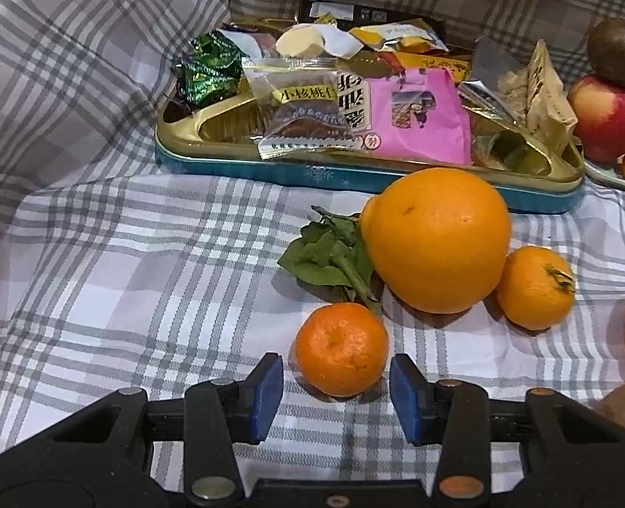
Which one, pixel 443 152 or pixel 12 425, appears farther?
pixel 443 152

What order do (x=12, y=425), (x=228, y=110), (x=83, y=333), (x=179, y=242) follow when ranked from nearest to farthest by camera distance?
(x=12, y=425) → (x=83, y=333) → (x=179, y=242) → (x=228, y=110)

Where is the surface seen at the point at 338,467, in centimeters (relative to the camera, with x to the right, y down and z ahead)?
(1.0, 8.9, 15.9)

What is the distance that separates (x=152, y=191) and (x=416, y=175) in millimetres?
158

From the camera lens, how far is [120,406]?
0.279 feet

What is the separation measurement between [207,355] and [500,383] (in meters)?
0.141

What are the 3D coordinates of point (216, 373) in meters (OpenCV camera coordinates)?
(-0.044, 0.054, 0.182)

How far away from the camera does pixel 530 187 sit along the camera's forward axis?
0.795 ft

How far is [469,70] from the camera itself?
0.273 metres

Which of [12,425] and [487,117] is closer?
[12,425]

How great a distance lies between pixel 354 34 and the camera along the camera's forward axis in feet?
1.073

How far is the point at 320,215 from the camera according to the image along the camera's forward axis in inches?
9.51

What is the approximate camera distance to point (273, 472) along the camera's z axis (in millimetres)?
157

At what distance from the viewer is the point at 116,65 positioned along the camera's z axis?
0.799ft

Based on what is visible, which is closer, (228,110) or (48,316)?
(48,316)

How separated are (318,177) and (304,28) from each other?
14.8cm

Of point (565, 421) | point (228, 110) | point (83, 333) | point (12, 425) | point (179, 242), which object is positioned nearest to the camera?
point (565, 421)

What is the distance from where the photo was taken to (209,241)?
231 mm

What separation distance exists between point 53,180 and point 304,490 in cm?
25.3

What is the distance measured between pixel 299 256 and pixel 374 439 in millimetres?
94

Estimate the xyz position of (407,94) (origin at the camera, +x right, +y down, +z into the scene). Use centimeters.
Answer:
(6.0, -10.3, 25.1)

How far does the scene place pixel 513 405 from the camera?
0.092m

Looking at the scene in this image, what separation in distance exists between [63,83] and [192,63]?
0.099 meters
